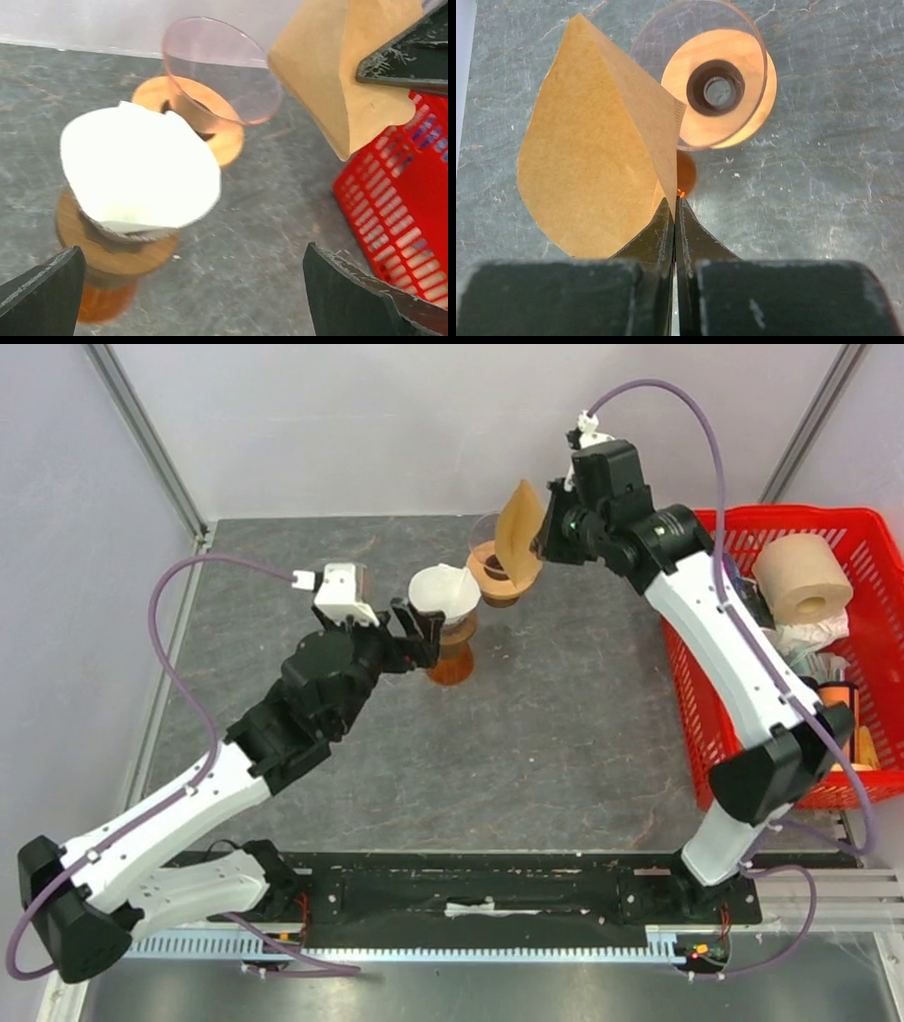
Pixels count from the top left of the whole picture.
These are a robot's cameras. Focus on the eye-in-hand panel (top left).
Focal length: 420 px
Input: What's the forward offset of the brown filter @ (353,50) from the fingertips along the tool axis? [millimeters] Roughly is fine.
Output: 159 millimeters.
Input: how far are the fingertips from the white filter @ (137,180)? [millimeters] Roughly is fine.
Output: 124 millimeters.
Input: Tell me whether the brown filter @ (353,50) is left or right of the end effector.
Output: Right.
